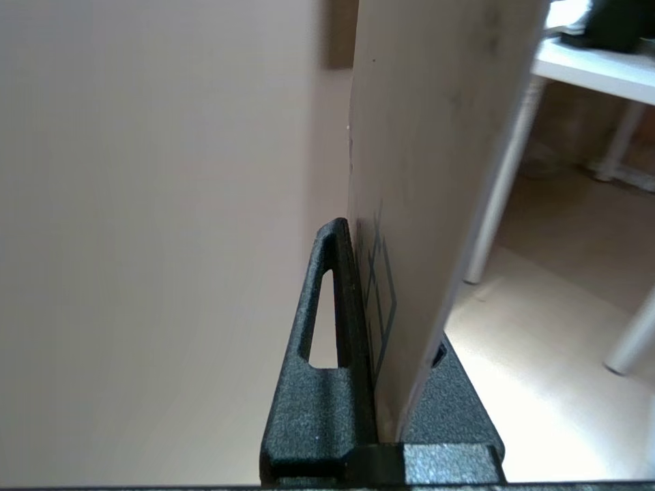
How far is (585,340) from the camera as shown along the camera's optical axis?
1301 millimetres

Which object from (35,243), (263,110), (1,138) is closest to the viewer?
(1,138)

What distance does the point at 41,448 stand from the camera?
46.3cm

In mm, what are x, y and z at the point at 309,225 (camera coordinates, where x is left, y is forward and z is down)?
(23, 557, -24)

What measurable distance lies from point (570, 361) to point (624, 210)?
3.038ft

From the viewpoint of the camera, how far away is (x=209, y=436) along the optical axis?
2.119 feet

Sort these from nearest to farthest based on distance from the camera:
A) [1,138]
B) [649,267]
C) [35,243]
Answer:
[1,138]
[35,243]
[649,267]

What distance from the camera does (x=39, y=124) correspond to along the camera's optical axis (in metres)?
0.319

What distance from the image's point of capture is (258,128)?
44.1 cm

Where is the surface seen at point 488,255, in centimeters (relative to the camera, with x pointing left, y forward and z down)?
(-56.1, 156.2, 3.6)

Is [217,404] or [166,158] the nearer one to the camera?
[166,158]

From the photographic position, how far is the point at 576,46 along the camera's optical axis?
109.5cm

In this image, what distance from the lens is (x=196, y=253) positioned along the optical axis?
468 mm

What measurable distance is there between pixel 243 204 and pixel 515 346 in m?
1.066

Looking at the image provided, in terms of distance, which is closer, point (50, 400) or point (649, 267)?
point (50, 400)

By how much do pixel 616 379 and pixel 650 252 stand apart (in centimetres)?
67.7

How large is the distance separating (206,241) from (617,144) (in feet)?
6.735

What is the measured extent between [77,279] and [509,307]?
127.3 cm

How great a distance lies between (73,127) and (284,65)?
196 mm

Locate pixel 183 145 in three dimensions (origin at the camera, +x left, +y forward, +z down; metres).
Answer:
(0.131, 0.400, -0.091)

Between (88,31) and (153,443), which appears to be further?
(153,443)

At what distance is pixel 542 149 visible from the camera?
1931mm

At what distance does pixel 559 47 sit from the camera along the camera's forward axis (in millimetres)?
1081
